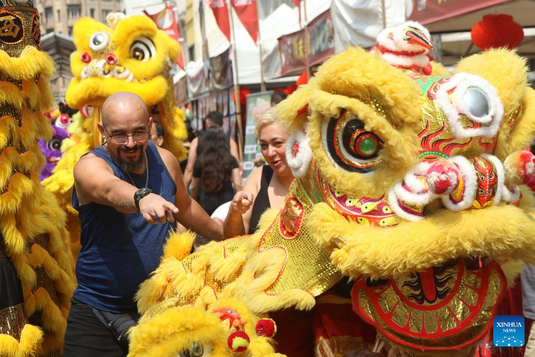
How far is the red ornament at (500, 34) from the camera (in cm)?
385.5
